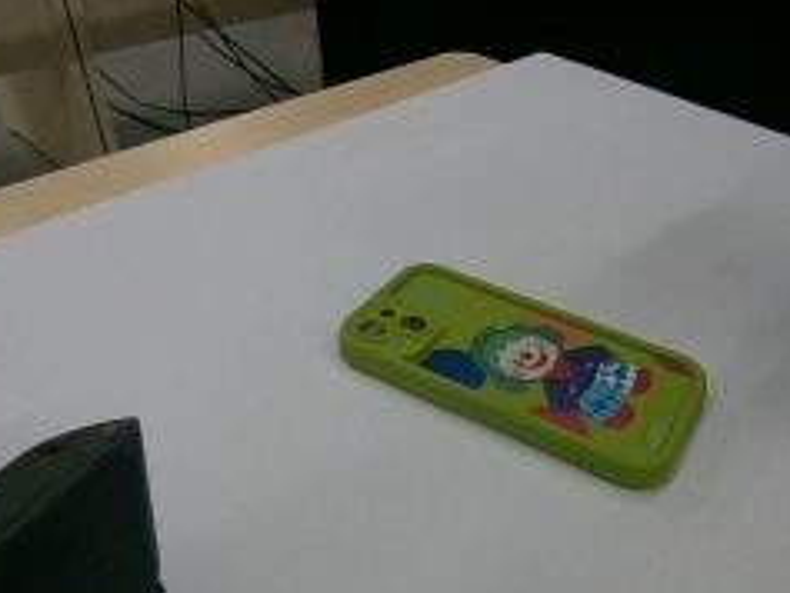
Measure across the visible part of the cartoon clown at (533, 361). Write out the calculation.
Actual size ≈ 7.5 cm
Opposite edges: (477, 333), (632, 410)
Size in pixels = √((632 − 477)² + (410 − 333)²) = 173 px
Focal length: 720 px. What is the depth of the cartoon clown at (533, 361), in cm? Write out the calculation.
Depth = focal length × actual size / size in pixels = 720 × 7.5 / 173 = 31.2 cm
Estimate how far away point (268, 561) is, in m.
0.24
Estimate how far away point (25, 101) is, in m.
1.77
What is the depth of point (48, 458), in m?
0.08
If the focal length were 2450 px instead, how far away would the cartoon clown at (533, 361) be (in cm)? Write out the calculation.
Depth = focal length × actual size / size in pixels = 2450 × 7.5 / 173 = 106.2 cm
